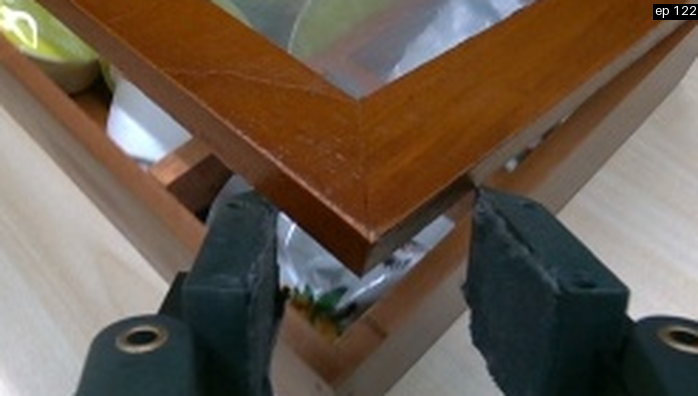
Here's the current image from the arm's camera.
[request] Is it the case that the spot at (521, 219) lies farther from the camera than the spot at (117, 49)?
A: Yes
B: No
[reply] B
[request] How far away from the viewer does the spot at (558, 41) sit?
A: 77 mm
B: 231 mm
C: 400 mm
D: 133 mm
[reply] D
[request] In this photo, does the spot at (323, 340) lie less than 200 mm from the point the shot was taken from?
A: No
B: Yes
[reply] B
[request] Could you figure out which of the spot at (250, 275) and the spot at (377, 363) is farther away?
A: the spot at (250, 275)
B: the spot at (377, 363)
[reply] B
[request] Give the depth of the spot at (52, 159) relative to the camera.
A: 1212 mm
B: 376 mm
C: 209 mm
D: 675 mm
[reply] C
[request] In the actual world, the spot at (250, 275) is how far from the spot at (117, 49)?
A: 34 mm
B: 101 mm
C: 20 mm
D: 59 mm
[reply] D
